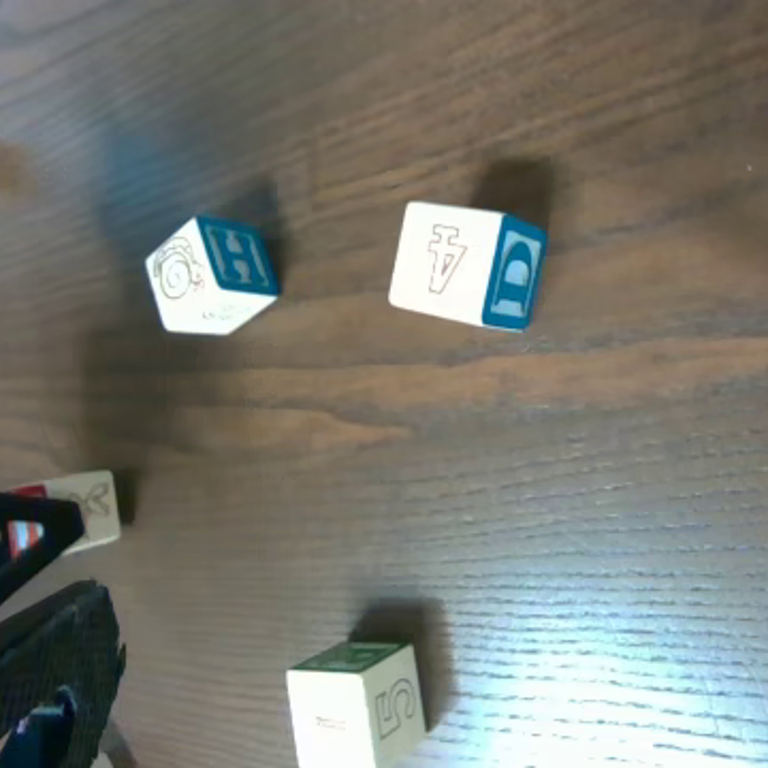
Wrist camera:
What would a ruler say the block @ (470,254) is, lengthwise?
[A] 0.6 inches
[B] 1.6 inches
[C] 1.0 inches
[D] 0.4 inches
[B] 1.6 inches
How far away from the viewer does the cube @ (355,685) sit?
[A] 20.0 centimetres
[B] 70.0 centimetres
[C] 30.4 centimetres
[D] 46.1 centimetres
[A] 20.0 centimetres
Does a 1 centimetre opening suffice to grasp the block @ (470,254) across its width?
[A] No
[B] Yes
[A] No
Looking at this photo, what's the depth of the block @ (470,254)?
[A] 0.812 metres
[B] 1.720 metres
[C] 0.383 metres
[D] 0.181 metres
[D] 0.181 metres
